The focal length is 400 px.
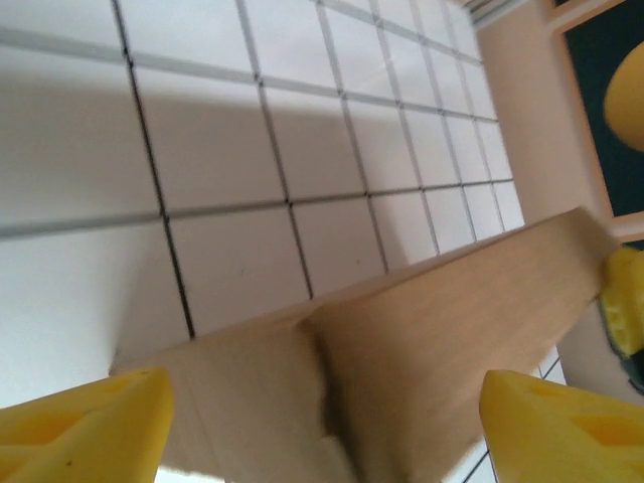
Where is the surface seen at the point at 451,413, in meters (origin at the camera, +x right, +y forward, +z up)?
(0.034, 0.102, -0.044)

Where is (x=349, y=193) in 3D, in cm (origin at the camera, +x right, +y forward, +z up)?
(2.7, 36.2, 4.5)

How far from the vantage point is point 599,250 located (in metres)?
0.26

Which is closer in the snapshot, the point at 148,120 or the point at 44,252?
the point at 44,252

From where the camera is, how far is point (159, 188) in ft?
0.79

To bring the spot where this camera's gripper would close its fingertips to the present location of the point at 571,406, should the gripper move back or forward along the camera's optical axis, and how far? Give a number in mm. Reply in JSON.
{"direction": "back", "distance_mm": 21}

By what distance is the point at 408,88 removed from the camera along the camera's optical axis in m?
0.47

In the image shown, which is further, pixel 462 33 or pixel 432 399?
pixel 462 33

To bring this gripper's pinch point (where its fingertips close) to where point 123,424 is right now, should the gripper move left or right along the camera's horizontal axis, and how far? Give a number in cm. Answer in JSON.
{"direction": "left", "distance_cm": 3.8}

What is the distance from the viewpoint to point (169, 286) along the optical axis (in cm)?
23.3

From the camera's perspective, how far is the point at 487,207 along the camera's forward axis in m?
0.56

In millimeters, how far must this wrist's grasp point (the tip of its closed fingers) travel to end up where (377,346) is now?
16

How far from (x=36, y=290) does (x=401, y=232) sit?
311 millimetres

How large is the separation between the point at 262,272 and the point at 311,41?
0.23m

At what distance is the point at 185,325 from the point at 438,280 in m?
0.17

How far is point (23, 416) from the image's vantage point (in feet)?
0.23

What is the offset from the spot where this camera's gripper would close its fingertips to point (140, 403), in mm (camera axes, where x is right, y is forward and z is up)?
(-38, -14, 2)

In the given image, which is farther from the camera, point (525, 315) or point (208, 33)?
point (208, 33)

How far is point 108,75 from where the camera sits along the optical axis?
0.23 m

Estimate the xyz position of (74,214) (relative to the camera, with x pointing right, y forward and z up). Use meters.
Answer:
(-0.128, 0.206, 0.015)

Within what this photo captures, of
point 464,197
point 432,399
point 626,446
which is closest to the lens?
point 626,446

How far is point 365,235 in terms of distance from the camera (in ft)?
1.20

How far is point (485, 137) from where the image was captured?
1.997 ft

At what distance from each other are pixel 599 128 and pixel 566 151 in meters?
0.05

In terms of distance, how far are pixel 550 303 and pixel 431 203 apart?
0.972ft

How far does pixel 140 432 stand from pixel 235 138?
0.779ft

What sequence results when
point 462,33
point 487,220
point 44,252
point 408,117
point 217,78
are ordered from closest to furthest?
point 44,252 → point 217,78 → point 408,117 → point 487,220 → point 462,33
